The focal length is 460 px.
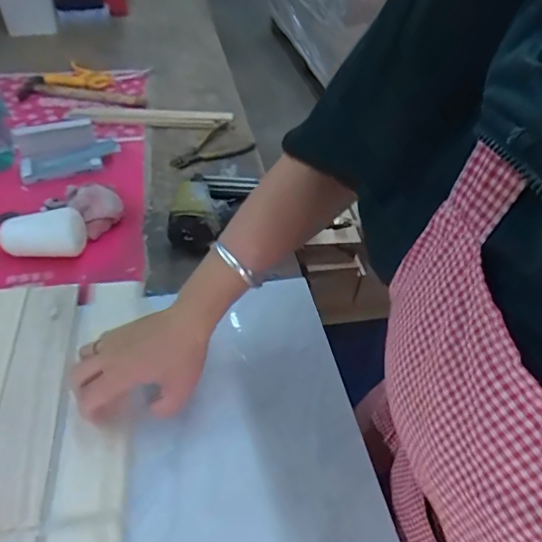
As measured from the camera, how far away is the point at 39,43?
1122 mm

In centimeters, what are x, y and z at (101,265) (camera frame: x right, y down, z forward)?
(-23.1, -0.8, 62.2)

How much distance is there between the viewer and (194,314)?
16.70 inches

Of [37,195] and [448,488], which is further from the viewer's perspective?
[37,195]

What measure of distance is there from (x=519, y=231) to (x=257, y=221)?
0.863 ft

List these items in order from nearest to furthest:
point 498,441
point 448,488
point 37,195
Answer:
point 498,441 < point 448,488 < point 37,195

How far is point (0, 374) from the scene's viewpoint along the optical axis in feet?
1.61

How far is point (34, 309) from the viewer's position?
1.750ft

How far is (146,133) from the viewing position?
0.85 metres

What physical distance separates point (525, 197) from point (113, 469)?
393mm

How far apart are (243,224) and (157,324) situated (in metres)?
0.13

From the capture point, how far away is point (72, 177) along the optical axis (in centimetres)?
75.1

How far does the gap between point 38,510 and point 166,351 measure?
0.566ft

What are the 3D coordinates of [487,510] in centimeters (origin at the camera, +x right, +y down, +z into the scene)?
(8.6, 9.5, 18.2)

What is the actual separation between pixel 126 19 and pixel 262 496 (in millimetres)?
1346

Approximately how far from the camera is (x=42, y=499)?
404 mm

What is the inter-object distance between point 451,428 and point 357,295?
2.265 feet

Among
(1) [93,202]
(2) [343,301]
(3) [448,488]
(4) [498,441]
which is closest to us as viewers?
(4) [498,441]

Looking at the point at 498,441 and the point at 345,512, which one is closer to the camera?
the point at 498,441

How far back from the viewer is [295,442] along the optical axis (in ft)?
1.48

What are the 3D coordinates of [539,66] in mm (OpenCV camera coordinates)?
(94, -71, 160)

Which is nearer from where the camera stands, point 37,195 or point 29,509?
point 29,509

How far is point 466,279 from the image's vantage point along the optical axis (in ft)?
0.66
